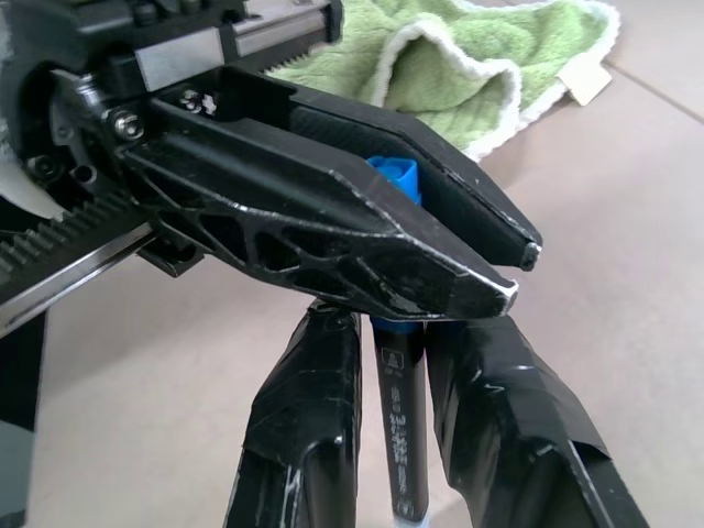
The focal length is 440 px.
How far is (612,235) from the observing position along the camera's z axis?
19.5 cm

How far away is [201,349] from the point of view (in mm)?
219

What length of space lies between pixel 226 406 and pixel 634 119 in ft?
0.83

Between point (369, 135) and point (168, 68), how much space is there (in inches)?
1.60

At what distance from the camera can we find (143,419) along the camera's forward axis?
20.6cm

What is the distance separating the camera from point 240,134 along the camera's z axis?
7.1 centimetres

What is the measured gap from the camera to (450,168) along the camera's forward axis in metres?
0.07

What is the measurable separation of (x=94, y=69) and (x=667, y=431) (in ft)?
0.64

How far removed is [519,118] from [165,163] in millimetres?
219

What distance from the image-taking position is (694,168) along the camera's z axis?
0.20 metres

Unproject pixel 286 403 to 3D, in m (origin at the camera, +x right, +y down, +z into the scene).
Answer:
(-0.008, 0.020, 0.062)

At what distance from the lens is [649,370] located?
161mm

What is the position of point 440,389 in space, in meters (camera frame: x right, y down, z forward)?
(0.017, 0.022, 0.076)

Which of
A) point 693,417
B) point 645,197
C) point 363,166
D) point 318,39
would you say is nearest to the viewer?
point 363,166

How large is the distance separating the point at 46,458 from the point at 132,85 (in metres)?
0.21

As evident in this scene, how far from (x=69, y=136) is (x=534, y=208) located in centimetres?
19.6

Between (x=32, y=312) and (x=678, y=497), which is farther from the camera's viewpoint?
(x=678, y=497)

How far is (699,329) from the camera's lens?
0.16m

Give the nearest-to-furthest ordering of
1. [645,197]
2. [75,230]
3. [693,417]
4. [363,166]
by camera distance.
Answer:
1. [363,166]
2. [75,230]
3. [693,417]
4. [645,197]

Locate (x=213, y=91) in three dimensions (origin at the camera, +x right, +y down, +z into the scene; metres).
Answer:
(-0.029, -0.037, 0.094)

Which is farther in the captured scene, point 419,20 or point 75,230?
point 419,20

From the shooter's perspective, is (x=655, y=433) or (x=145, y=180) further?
(x=655, y=433)

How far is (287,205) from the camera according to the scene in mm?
65
